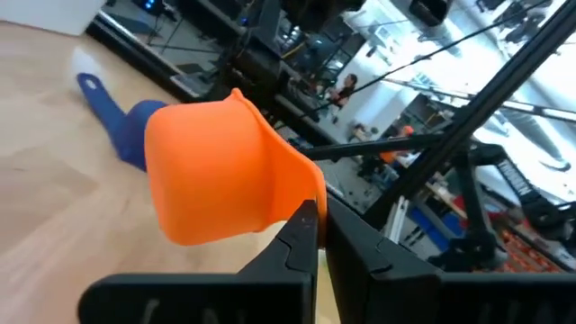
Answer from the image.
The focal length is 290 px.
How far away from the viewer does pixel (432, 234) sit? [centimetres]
407.8 centimetres

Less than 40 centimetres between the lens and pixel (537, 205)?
No

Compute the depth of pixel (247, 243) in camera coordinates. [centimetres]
29.0 centimetres

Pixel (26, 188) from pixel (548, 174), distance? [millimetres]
4684 millimetres

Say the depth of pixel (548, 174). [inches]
137.9 inches

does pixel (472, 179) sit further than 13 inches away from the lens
Yes

